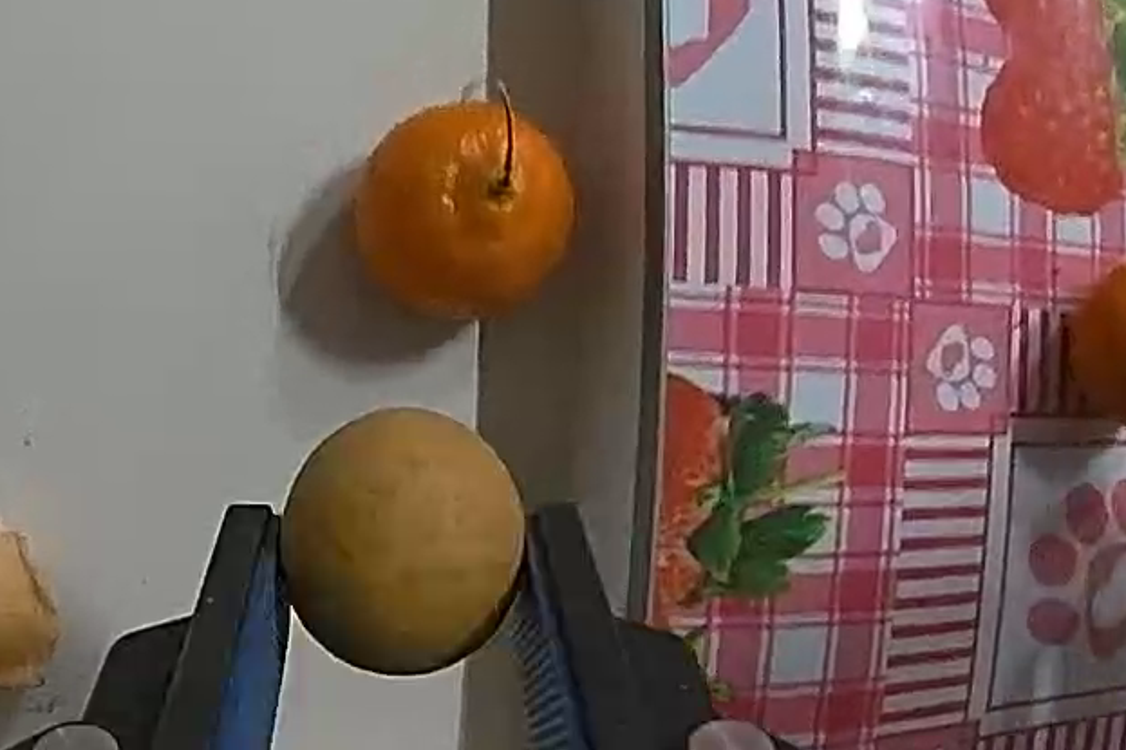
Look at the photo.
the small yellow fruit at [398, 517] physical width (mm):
25
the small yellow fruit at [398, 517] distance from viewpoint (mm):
109
